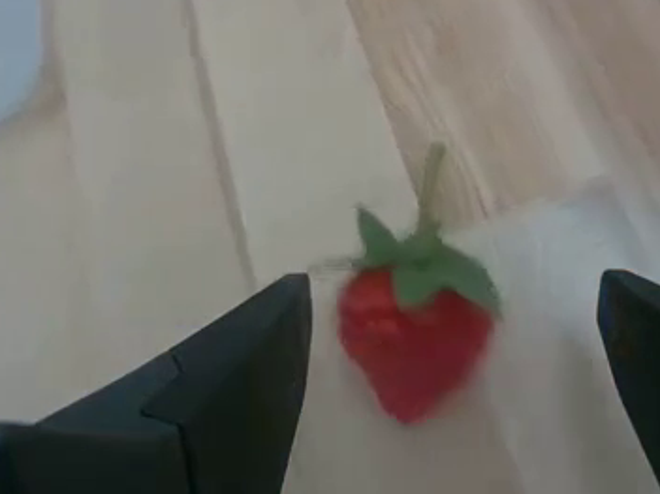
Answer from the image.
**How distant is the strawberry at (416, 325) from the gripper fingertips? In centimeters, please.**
1.0 centimeters

